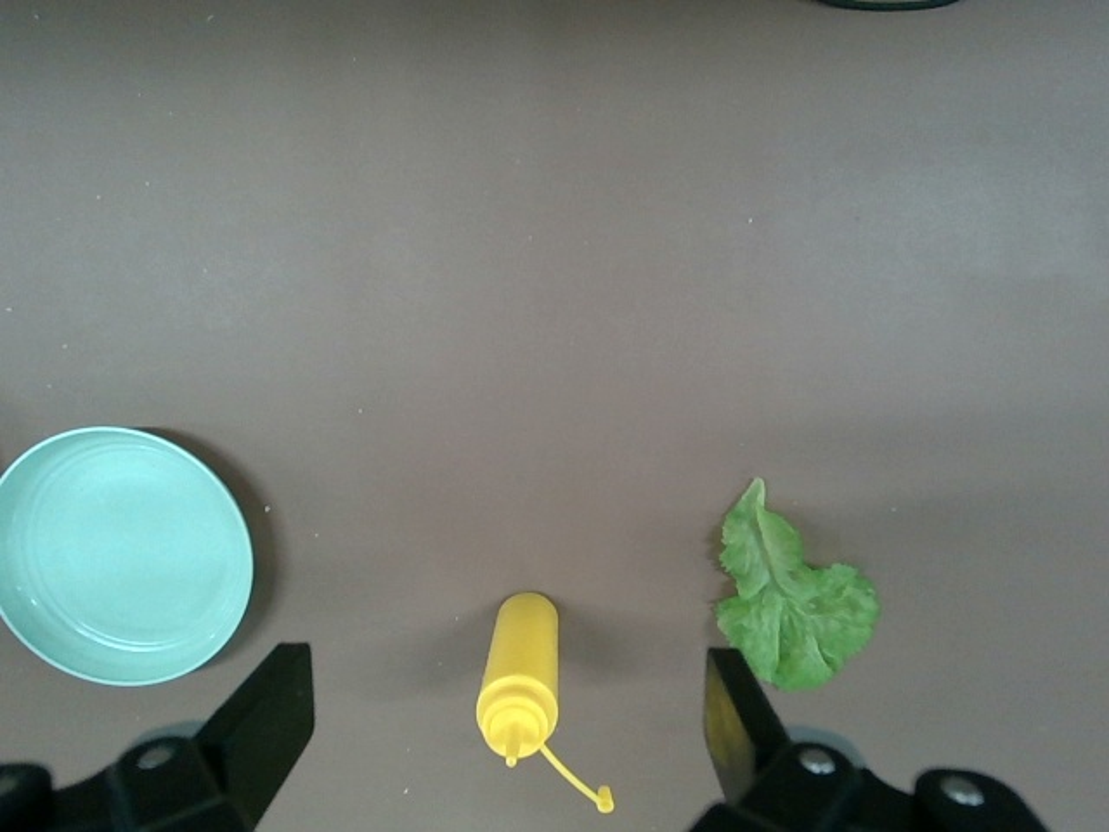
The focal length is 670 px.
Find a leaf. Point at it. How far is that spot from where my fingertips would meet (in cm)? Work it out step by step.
Where the fingertips would meet: at (514, 663), depth ≈ 16.4 cm
Leaf: at (799, 619), depth ≈ 51.2 cm
Ahead = object depth − fingertip depth = 51.2 − 16.4 = 34.8 cm
Right of the fingertips ≈ 19.5 cm
Down from the fingertips ≈ 9.4 cm
Straight-line distance = √(ahead² + right² + down²) = √(34.8² + 19.5² + 9.4²) = 41.0 cm
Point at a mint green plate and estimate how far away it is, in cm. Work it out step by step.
Position in the image: (125, 541)
Edge pixels: (126, 429), (126, 683)
Span in the image = 683 − 429 = 254 px
True span ≈ 19.7 cm
Depth = focal length × true span / span in the image = 670 × 19.7 / 254 = 52.0 cm
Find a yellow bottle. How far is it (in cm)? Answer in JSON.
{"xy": [517, 701], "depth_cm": 37.6}
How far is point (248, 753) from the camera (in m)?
0.12
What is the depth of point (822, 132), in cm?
47.0
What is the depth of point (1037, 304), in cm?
48.5
